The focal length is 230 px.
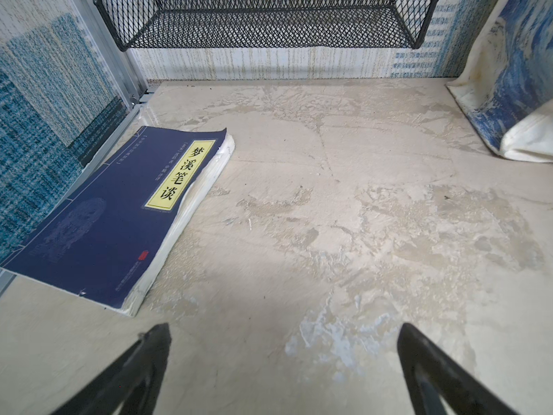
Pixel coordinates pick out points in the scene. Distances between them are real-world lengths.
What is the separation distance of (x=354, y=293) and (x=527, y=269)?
0.444 ft

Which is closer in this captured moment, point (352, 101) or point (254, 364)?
point (254, 364)

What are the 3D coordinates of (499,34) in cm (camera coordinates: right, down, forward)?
(26.0, -18.8, 25.4)

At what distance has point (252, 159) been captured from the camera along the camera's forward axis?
26.7cm

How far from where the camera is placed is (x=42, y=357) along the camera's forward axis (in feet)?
0.53

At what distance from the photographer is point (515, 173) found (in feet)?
0.74

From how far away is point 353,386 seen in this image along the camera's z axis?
14.0 centimetres

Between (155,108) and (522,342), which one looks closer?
(522,342)

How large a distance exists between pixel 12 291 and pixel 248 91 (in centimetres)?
33.5

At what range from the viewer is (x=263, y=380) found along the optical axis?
5.75 inches

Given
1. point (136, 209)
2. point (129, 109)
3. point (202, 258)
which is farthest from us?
point (129, 109)

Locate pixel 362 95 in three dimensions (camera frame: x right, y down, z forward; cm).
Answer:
(12.7, -15.4, 33.3)

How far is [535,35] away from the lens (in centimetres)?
21.3

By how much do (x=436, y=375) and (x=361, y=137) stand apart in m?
0.25

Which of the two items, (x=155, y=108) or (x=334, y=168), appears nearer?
(x=334, y=168)

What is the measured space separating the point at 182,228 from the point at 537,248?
0.977 ft

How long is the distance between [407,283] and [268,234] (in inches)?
4.57

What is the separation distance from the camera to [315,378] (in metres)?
0.14

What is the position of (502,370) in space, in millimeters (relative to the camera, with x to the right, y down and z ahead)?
(138, 93, 138)

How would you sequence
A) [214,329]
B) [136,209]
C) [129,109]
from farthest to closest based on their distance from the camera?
[129,109]
[136,209]
[214,329]

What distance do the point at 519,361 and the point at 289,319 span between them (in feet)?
0.47

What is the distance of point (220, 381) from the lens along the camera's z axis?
14.7 cm

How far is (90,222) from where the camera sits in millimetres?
225
